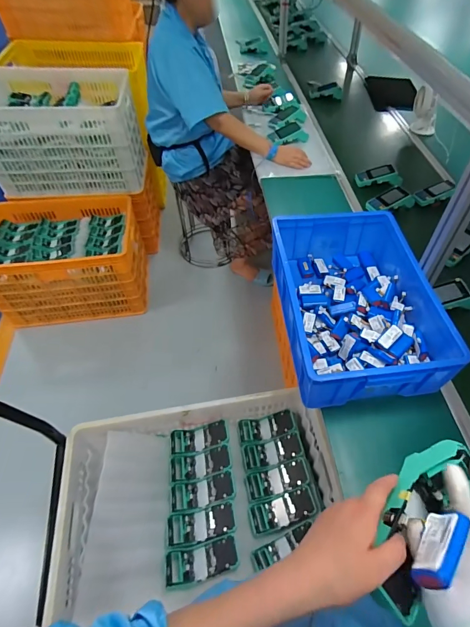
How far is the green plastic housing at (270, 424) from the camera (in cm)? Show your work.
Endpoints: (239, 434), (295, 421)
Physical size ≈ 17.6 cm
Apparent size = √((295 − 239)² + (434 − 421)²) = 57 px
Focal length ≈ 350 px
Distance = focal length × physical size / apparent size = 350 × 17.6 / 57 = 108.1 cm
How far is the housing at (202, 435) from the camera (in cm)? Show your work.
Endpoints: (170, 445), (227, 432)
Physical size ≈ 17.2 cm
Apparent size = √((227 − 170)² + (445 − 432)²) = 58 px
Distance = focal length × physical size / apparent size = 350 × 17.2 / 58 = 103.8 cm
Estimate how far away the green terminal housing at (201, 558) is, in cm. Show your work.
Endpoints: (165, 573), (237, 553)
Physical size ≈ 17.9 cm
Apparent size = √((237 − 165)² + (573 − 553)²) = 75 px
Distance = focal length × physical size / apparent size = 350 × 17.9 / 75 = 83.5 cm
